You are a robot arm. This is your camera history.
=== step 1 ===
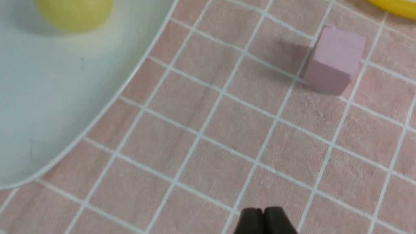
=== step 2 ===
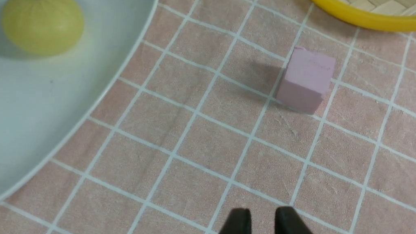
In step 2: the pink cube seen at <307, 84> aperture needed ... 0.036 m.
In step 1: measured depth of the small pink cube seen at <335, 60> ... 0.275 m.
